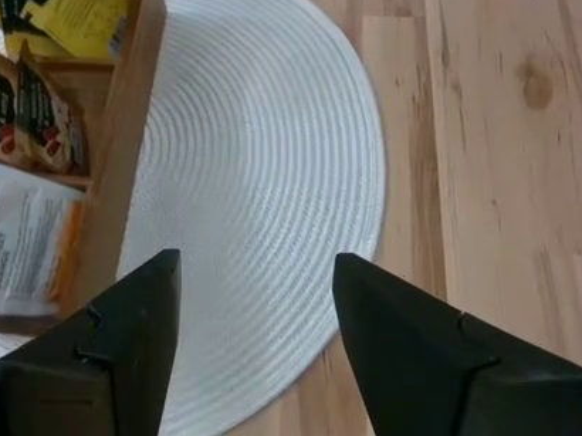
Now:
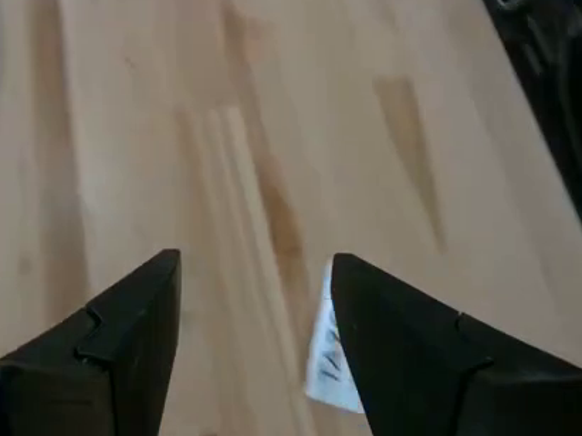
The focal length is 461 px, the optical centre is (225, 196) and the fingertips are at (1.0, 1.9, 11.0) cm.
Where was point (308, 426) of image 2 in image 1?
out of view
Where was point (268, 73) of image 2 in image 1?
out of view
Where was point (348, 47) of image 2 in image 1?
out of view
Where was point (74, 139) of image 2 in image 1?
[446, 277]
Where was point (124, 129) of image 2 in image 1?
[487, 269]
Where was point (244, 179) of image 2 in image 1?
out of view
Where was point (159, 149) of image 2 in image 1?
[520, 291]
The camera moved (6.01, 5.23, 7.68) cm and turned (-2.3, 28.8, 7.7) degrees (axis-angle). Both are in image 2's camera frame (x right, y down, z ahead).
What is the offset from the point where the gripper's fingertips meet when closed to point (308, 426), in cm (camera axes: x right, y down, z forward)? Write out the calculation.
Same point in image 1: out of view, so can't triangulate
Estimated depth ≈ 20.6 cm
Right of the camera ≈ 3.8 cm
Down from the camera ≈ 10.4 cm
Offset = (right, down, depth) − fingertips = (3.8, 10.4, 20.6) − (1.0, 1.9, 11.0) = (2.8, 8.5, 9.6) cm
If I closed now, would that point be between the fingertips? no
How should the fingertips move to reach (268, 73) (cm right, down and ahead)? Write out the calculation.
Same point in image 1: out of view, so can't triangulate
Estimated depth ≈ 27.4 cm
Right of the camera = (x − centre x) × depth / focal length = (268 − 225) × 27.4 / 461 = 2.6 cm
Down from the camera = (y − centre y) × depth / focal length = (73 − 196) × 27.4 / 461 = -7.3 cm
Offset = (right, down, depth) − fingertips = (2.6, -7.3, 27.4) − (1.0, 1.9, 11.0) = (1.6, -9.2, 16.4) cm
If I closed now, would that point be between the fingertips? no
